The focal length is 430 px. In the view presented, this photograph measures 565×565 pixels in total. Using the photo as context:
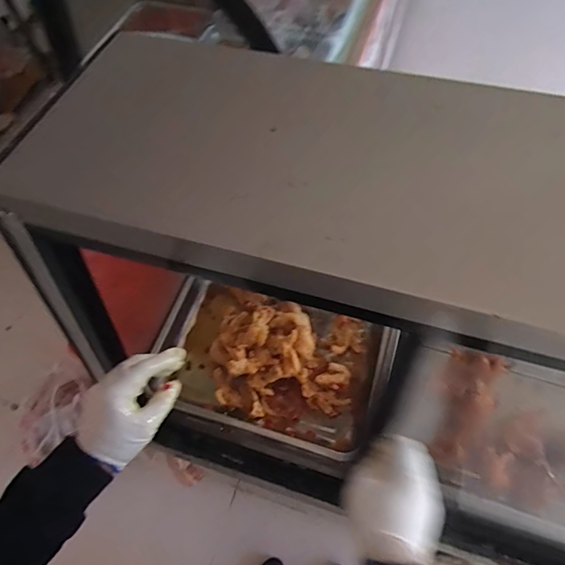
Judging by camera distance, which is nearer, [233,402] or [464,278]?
[464,278]

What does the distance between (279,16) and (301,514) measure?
1.624m

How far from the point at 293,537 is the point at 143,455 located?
0.525 meters

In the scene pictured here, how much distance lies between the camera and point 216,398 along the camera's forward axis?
731 mm

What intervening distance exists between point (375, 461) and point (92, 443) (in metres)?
0.311

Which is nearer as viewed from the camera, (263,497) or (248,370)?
(248,370)

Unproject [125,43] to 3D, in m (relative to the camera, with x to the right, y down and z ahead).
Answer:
(-0.191, -0.292, 0.529)

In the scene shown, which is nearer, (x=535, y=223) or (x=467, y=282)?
(x=535, y=223)

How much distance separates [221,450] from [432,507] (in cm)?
37.8

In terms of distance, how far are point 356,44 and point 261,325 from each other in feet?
3.396

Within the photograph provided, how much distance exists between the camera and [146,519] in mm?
1269

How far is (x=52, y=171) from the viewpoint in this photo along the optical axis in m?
0.509

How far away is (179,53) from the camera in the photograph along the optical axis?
61.6 cm

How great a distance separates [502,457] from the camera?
658 mm

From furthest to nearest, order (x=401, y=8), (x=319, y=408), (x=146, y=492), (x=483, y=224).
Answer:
(x=401, y=8) → (x=146, y=492) → (x=319, y=408) → (x=483, y=224)

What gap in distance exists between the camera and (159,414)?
51.0 centimetres

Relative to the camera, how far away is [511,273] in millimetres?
524

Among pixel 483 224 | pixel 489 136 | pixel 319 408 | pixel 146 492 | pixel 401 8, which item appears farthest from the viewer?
pixel 401 8

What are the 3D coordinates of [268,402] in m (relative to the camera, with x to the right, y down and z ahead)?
(-0.024, 0.205, 0.740)

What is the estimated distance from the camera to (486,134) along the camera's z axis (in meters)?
0.456

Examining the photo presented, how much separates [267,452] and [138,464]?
709mm

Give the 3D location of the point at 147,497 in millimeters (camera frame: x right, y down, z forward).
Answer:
(-398, 632, 1275)

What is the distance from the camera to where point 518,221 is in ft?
1.636
